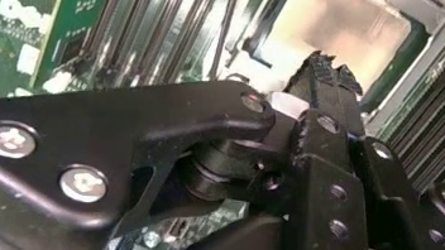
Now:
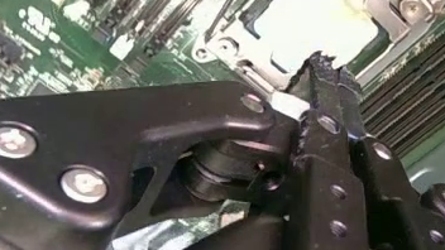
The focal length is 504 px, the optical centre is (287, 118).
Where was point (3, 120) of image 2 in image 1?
on the gripper
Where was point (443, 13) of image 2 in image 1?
out of view
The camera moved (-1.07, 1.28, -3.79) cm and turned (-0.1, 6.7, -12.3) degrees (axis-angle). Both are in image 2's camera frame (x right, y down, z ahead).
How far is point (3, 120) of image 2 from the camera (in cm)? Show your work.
Match in image 1: it moves with the camera, so can't triangulate
Estimated depth ≈ 7.2 cm
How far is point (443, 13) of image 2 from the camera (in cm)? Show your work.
Match in image 1: out of view, so can't triangulate
Estimated depth ≈ 21.5 cm
